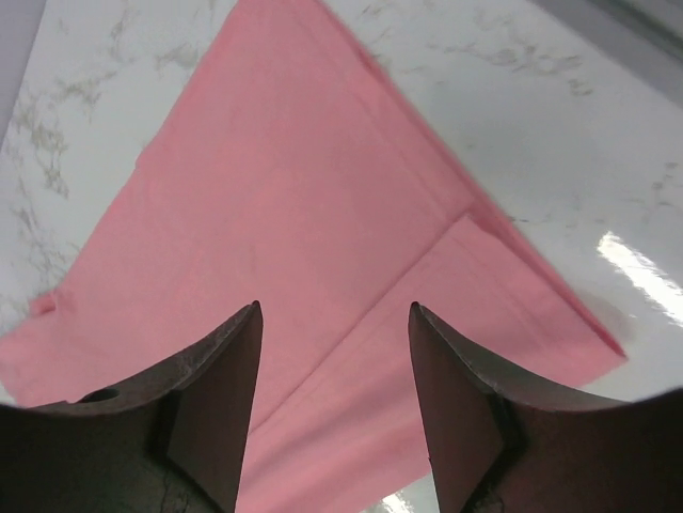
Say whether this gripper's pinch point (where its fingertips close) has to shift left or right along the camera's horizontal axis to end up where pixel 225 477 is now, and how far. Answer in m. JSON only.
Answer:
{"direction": "left", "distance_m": 0.026}

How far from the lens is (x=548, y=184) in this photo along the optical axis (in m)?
0.216

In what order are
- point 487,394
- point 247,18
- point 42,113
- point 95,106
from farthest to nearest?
point 42,113 → point 95,106 → point 247,18 → point 487,394

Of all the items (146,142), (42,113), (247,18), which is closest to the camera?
(247,18)

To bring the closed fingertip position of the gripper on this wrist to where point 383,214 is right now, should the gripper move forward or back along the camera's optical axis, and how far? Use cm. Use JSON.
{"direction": "forward", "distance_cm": 11.4}

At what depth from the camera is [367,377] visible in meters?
0.282

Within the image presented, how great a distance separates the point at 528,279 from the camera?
0.226 m

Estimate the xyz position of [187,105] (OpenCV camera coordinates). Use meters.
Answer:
(-0.123, -0.123, 0.335)

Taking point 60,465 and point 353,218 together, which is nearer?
point 60,465

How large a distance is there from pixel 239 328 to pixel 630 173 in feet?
0.644

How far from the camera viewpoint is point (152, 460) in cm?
6.3

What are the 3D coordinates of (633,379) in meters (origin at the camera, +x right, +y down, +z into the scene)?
(0.148, 0.062, 0.208)

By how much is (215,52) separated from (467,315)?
264 millimetres

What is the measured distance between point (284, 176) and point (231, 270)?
0.293 ft

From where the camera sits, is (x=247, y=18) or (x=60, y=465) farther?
(x=247, y=18)

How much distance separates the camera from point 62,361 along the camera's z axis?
47.4 cm

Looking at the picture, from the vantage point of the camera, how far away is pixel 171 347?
377mm

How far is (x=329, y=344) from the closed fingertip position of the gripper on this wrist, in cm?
15.0

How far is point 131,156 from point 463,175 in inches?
11.67

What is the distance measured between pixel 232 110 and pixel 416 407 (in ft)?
0.816

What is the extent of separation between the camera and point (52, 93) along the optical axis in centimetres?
42.6

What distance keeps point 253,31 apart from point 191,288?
0.678 feet

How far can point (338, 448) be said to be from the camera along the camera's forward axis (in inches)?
11.80

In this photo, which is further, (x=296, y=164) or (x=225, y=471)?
(x=296, y=164)

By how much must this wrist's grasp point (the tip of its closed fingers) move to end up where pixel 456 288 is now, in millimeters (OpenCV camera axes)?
(71, -3, 97)

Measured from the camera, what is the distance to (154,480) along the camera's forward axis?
0.211 feet

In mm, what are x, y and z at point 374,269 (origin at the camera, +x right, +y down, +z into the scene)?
(22, 8, 271)
